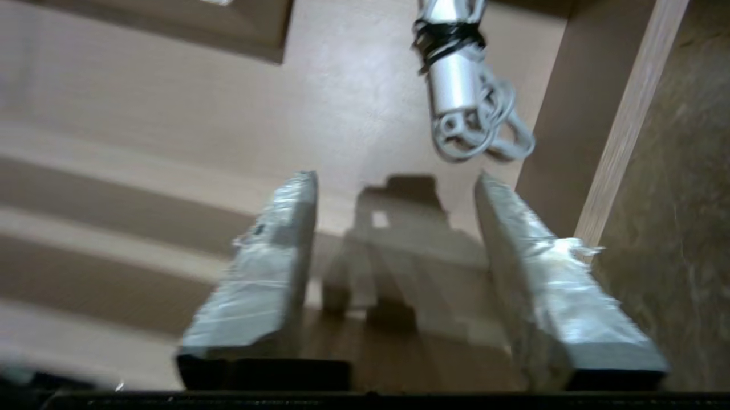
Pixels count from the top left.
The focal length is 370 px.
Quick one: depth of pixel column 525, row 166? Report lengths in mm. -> That's 333 mm.
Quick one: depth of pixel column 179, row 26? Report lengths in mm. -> That's 329 mm.
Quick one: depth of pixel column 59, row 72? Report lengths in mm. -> That's 342 mm.
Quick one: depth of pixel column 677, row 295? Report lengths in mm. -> That's 281 mm.
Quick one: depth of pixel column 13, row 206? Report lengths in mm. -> That's 292 mm.
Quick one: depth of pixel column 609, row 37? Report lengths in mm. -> That's 247 mm.
